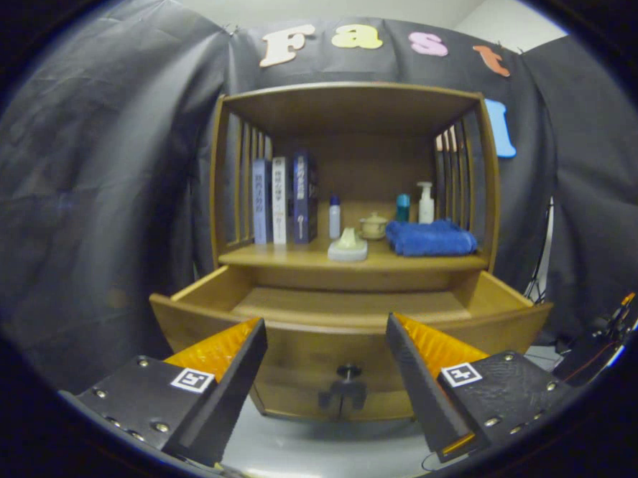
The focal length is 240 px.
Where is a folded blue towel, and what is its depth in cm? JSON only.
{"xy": [430, 239], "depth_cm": 43.0}
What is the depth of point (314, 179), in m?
0.658
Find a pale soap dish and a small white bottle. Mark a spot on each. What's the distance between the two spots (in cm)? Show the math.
Pale soap dish: at (348, 247), depth ≈ 42.6 cm
Small white bottle: at (334, 218), depth ≈ 64.7 cm
Offset across the image ≈ 7.7 cm
Depth offset = 64.7 - 42.6 = 22.1 cm
Distance = √(offset across the image² + depth offset²) = √(7.7² + 22.1²) = 23.4 cm
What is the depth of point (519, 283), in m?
0.736
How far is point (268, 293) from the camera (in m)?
0.522
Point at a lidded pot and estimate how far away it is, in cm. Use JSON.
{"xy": [373, 227], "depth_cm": 62.3}
